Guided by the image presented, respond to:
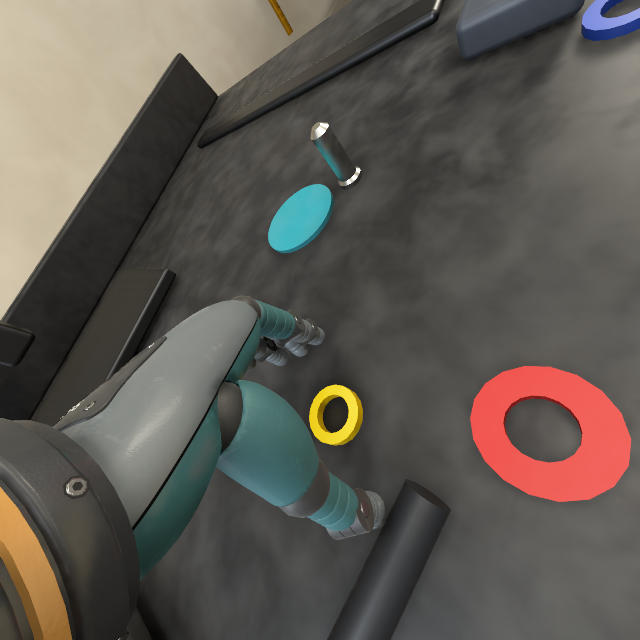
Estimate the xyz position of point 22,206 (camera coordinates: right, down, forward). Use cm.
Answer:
(-142.5, -54.4, 144.4)

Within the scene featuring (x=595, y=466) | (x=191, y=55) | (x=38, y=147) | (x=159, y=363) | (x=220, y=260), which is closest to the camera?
(x=159, y=363)

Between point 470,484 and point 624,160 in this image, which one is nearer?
point 470,484

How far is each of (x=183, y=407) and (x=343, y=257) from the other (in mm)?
221

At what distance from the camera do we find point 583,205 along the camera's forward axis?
0.177 metres

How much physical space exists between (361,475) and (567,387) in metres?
0.120

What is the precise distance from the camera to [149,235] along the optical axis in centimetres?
66.4

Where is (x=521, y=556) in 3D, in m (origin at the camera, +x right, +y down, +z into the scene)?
(0.089, 0.104, 0.132)

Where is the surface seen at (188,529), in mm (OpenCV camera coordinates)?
(-109, 173, 249)

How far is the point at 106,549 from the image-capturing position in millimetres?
52

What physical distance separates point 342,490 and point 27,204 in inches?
80.59

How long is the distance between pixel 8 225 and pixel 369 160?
189.4cm

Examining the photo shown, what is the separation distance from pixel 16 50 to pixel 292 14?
2066 mm

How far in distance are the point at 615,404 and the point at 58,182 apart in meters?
2.149

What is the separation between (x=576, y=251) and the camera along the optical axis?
169 millimetres

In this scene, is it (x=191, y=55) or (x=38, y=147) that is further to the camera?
(x=191, y=55)

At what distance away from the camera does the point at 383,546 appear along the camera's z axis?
0.473 ft

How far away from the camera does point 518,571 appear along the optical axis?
0.131 metres

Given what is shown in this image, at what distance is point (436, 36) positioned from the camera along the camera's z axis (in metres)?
0.338

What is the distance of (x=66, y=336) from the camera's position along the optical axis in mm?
633

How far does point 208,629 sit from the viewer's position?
20.3 cm

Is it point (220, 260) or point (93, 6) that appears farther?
point (93, 6)

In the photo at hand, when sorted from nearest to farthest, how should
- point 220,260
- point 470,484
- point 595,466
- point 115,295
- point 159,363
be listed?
point 159,363 → point 595,466 → point 470,484 → point 220,260 → point 115,295
